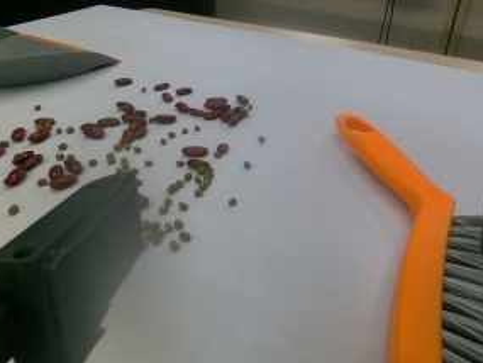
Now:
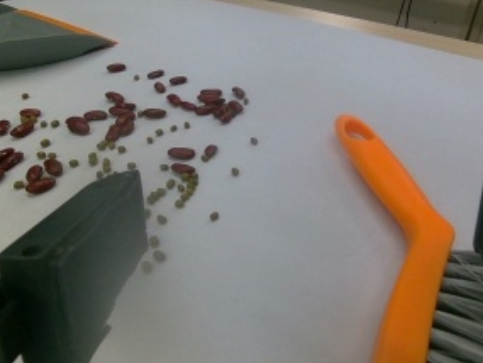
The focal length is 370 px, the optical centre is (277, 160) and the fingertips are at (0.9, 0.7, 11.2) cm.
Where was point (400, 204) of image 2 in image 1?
[404, 183]
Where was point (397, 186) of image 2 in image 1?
[399, 169]
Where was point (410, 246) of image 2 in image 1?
[416, 218]
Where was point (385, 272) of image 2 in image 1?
[395, 241]
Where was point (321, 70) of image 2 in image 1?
[316, 79]
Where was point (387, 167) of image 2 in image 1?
[389, 153]
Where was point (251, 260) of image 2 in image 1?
[271, 237]
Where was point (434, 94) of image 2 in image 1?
[423, 97]
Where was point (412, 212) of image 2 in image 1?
[415, 189]
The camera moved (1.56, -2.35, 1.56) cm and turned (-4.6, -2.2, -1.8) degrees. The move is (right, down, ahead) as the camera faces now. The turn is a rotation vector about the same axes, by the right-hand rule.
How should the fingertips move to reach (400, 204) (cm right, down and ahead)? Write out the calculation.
In image 1: (404, 183)
Lens distortion: small
With the camera's turn undone = (404, 183) rotated by (4.6, 2.2, 1.8) degrees = (419, 158)
Disparity in y = 158 - 204 = -46 px
Pixels from centre = 158 - 160 = -2 px
Depth = (focal length × move down - pixels from centre × move ahead) / disparity = (370 × (-2.35) - (-2) × 1.56) / (-46) = (-869.5 - (-3.12)) / (-46) = -866.38 / (-46) = 18.8 cm
Right of the camera = (x - centre x) × depth / focal length = (400 - 277) × 18.8 / 370 = 6.2 cm
Down from the camera = (y - centre y) × depth / focal length = (204 - 160) × 18.8 / 370 = 2.2 cm
From the fingertips = (right, down, depth) - fingertips = (6.2, 2.2, 18.8) - (0.9, 0.7, 11.2) = (5.3, 1.5, 7.6) cm
Is that point where the fingertips would close? no
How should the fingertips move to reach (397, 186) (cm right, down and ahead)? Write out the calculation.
In image 1: (399, 169)
Lens distortion: small
With the camera's turn undone = (399, 169) rotated by (4.6, 2.2, 1.8) degrees = (415, 143)
Disparity in y = 143 - 186 = -43 px
Pixels from centre = 143 - 160 = -17 px
Depth = (focal length × move down - pixels from centre × move ahead) / disparity = (370 × (-2.35) - (-17) × 1.56) / (-43) = (-869.5 - (-26.52)) / (-43) = -842.98 / (-43) = 19.6 cm
Right of the camera = (x - centre x) × depth / focal length = (397 - 277) × 19.6 / 370 = 6.4 cm
Down from the camera = (y - centre y) × depth / focal length = (186 - 160) × 19.6 / 370 = 1.4 cm
From the fingertips = (right, down, depth) - fingertips = (6.4, 1.4, 19.6) - (0.9, 0.7, 11.2) = (5.5, 0.7, 8.4) cm
Is that point where the fingertips would close? no
